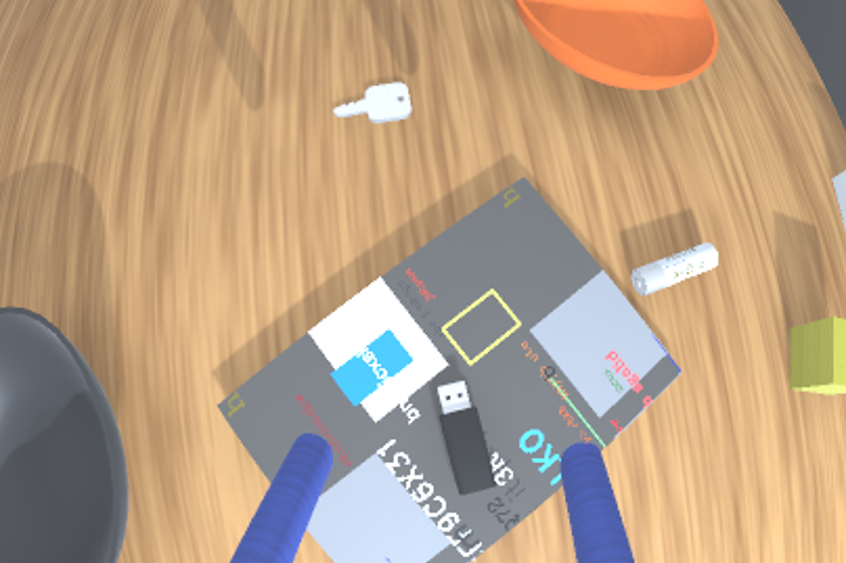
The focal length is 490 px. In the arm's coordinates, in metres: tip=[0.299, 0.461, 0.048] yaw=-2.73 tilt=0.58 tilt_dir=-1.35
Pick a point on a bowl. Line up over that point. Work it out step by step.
Bowl: at (28, 467)
Going straight down, the gripper lands at: (436, 441)
Error right in the image ≈ -0.233 m
Error up in the image ≈ -0.040 m
Image right, in the arm's axes = (cos(yaw), sin(yaw)) = (cos(-2.73), sin(-2.73)) = (-0.916, -0.400)
Image up, in the arm's axes = (-sin(yaw), cos(yaw)) = (0.400, -0.916)
Move = error right × image right + error up × image up = -0.233 × (-0.916, -0.400) + (-0.040) × (0.400, -0.916) = (0.197, 0.130) m
Goal = tip + move = (0.299, 0.461) + (0.197, 0.130) = (0.496, 0.591) m
Length of the move = √(0.197² + 0.130²) = 0.236 m
Lined up before the move (within 0.02 m)? 0.236 ≥ 0.02, so no
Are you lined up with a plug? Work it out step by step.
Plug: at (465, 440)
Going straight down, the gripper lands at: (436, 441)
Error right in the image ≈ 0.012 m
Error up in the image ≈ 0.001 m
Image right, in the arm's axes = (cos(yaw), sin(yaw)) = (cos(-2.73), sin(-2.73)) = (-0.916, -0.400)
Image up, in the arm's axes = (-sin(yaw), cos(yaw)) = (0.400, -0.916)
Move = error right × image right + error up × image up = 0.012 × (-0.916, -0.400) + 0.001 × (0.400, -0.916) = (-0.011, -0.006) m
Goal = tip + move = (0.299, 0.461) + (-0.011, -0.006) = (0.288, 0.455) m
Length of the move = √((-0.011)² + (-0.006)²) = 0.013 m
Lined up (within 0.02 m)? 0.013 < 0.02, so yes
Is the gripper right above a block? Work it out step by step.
Block: at (832, 356)
Going straight down, the gripper lands at: (436, 441)
Error right in the image ≈ 0.205 m
Error up in the image ≈ 0.039 m
Image right, in the arm's axes = (cos(yaw), sin(yaw)) = (cos(-2.73), sin(-2.73)) = (-0.916, -0.400)
Image up, in the arm's axes = (-sin(yaw), cos(yaw)) = (0.400, -0.916)
Move = error right × image right + error up × image up = 0.205 × (-0.916, -0.400) + 0.039 × (0.400, -0.916) = (-0.172, -0.118) m
Goal = tip + move = (0.299, 0.461) + (-0.172, -0.118) = (0.127, 0.343) m
Length of the move = √((-0.172)² + (-0.118)²) = 0.209 m
Lined up (within 0.02 m)? 0.209 ≥ 0.02, so no
